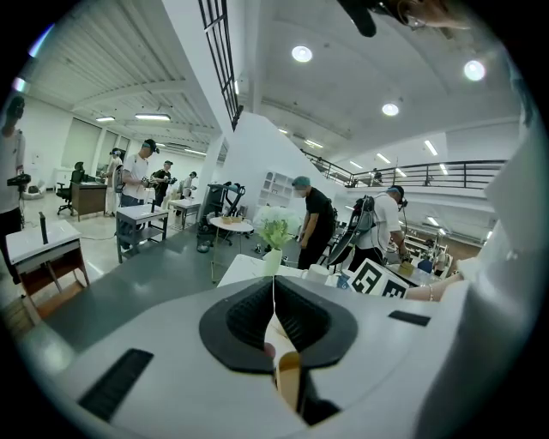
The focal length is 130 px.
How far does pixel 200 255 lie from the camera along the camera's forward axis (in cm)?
169.9

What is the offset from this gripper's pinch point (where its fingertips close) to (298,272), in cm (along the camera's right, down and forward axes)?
(11.3, 22.3, 47.5)

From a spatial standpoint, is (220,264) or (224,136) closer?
(220,264)

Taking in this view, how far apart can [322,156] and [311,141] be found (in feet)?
2.666

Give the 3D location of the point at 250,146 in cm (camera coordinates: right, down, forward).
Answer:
(-66.7, -210.3, 364.9)

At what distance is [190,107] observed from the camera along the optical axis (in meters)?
2.042

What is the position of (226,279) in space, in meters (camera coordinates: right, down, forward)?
(-0.159, 0.223, 0.407)

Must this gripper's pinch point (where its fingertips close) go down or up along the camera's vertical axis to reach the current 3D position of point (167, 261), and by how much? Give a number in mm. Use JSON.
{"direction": "down", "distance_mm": 538}

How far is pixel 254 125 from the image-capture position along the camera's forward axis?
3.577m

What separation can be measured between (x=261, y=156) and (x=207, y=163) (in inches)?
64.00

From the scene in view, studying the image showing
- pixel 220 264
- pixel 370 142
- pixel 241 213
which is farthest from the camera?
pixel 370 142

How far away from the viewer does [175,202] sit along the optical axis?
232.3 centimetres

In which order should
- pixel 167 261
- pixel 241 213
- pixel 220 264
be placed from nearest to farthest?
pixel 167 261 < pixel 220 264 < pixel 241 213

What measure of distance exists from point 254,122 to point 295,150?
5.278ft

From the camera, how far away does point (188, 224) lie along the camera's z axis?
2.745 m

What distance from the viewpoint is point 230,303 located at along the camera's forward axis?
0.062 m

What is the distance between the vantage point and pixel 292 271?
582mm

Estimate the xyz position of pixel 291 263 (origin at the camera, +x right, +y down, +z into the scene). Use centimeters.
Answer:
(36.8, 97.8, 247.7)

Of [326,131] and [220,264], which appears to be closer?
[220,264]

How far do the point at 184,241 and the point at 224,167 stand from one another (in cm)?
249.1

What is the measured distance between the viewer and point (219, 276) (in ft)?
4.638

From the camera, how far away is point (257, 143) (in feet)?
12.043

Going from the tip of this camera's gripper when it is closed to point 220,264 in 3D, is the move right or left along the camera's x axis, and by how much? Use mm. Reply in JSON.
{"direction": "left", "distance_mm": 740}

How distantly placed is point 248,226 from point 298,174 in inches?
123.14

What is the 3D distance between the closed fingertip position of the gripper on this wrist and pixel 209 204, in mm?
2726

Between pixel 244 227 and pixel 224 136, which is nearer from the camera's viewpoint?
pixel 244 227

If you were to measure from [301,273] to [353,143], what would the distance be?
664.5 cm
